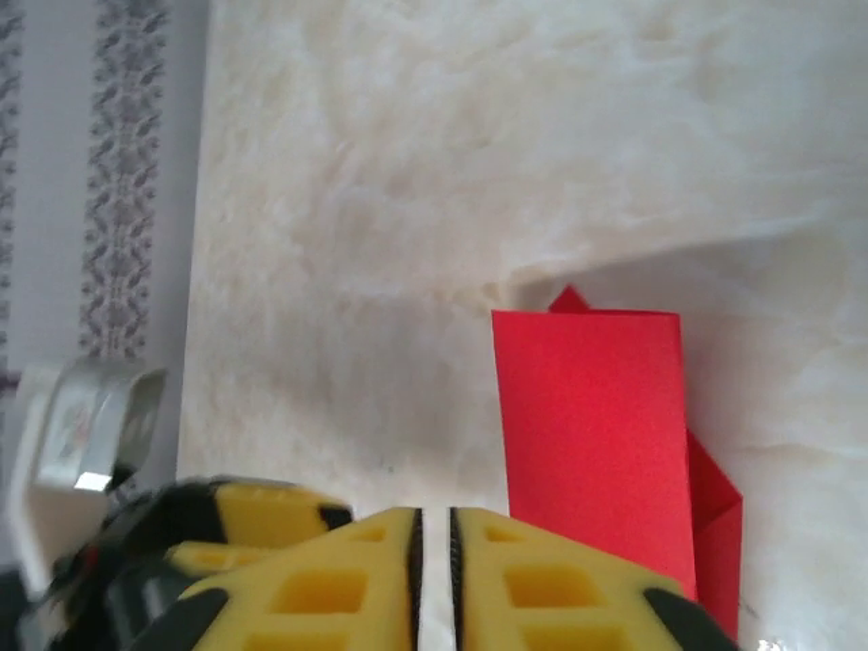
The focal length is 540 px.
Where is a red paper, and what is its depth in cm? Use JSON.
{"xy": [562, 494], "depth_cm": 18.7}
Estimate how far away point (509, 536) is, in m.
0.08
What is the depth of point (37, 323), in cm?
57.8
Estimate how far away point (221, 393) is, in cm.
52.7
